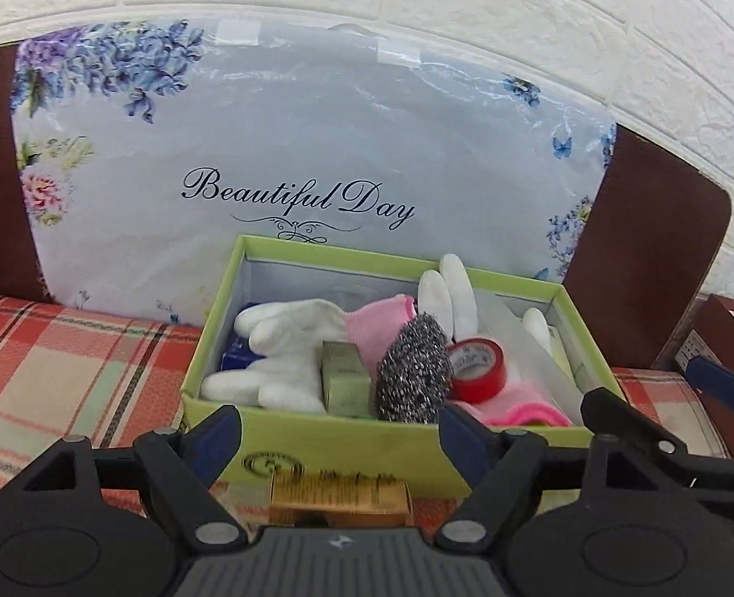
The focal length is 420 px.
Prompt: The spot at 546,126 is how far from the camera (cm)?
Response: The spot at 546,126 sits about 27.2 centimetres away.

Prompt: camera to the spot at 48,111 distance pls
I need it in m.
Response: The spot at 48,111 sits about 0.224 metres away.

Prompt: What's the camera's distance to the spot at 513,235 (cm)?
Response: 32.2 centimetres from the camera.

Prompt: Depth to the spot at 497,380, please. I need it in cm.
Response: Looks like 25.9 centimetres.

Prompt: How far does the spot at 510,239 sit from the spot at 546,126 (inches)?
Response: Best guess: 3.8 inches.

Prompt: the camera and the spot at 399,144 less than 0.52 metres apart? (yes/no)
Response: Yes.

